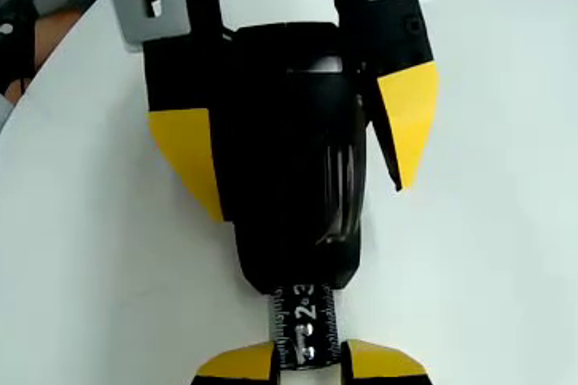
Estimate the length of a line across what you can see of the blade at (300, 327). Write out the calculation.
Physical size ~ 2.4 cm
Opposite edges: (272, 331), (336, 323)
Size in pixels = sqrt((336 - 272)**2 + (331 - 323)**2) = 64 px
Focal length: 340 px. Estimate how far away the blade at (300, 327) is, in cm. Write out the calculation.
Distance from the camera = focal length * physical size / size in pixels = 340 * 2.4 / 64 = 12.8 cm
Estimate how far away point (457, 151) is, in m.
0.18
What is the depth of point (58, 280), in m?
0.14
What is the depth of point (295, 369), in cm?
11.1
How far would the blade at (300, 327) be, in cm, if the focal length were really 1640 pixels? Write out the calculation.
Distance from the camera = focal length * physical size / size in pixels = 1640 * 2.4 / 64 = 61.5 cm
